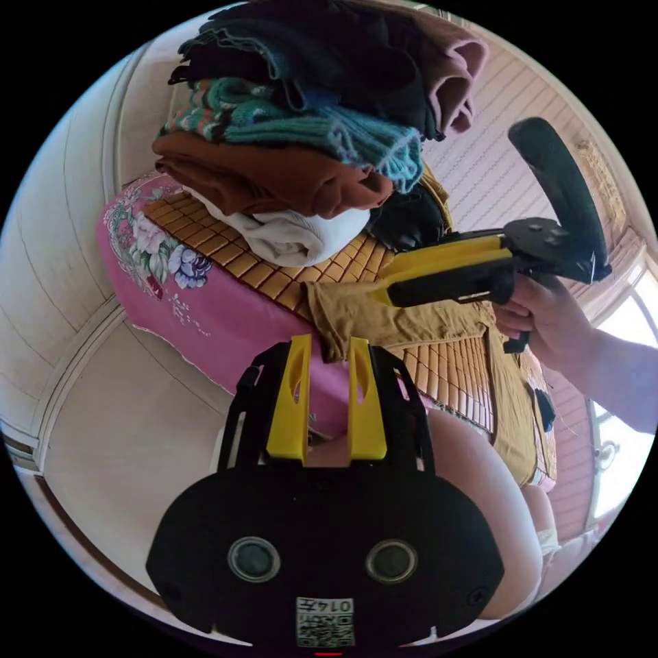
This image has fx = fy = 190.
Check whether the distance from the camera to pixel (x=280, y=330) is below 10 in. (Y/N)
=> Y
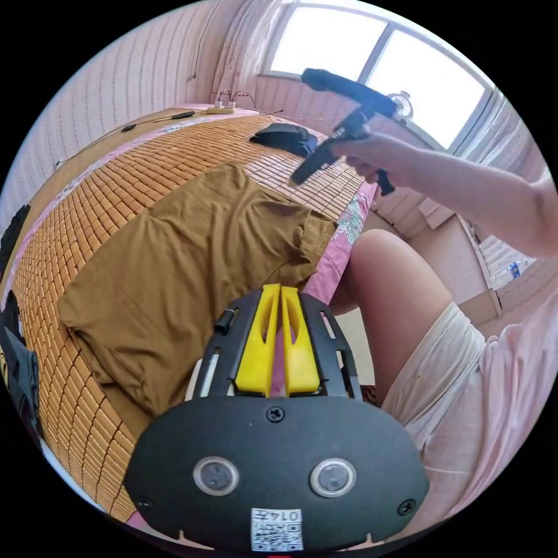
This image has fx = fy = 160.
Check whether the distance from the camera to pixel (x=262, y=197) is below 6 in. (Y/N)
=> N
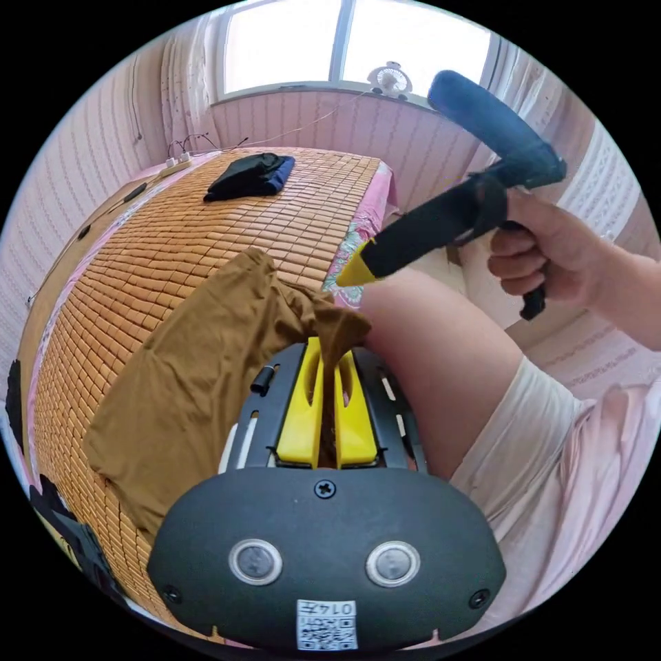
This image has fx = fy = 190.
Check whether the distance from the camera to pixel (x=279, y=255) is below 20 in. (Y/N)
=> Y
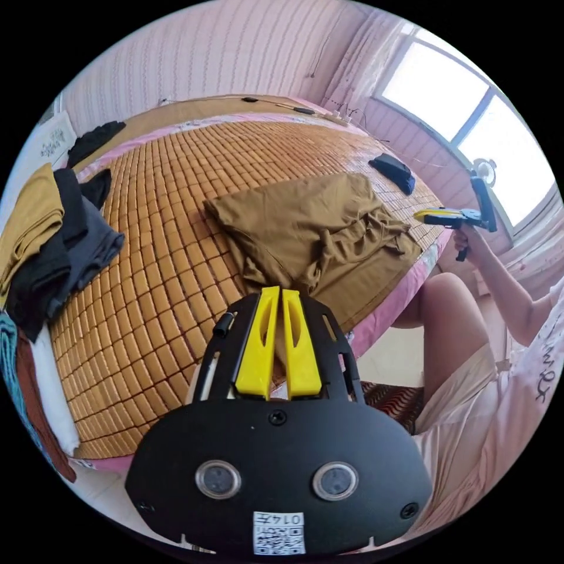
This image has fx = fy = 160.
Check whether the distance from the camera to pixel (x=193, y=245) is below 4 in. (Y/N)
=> N
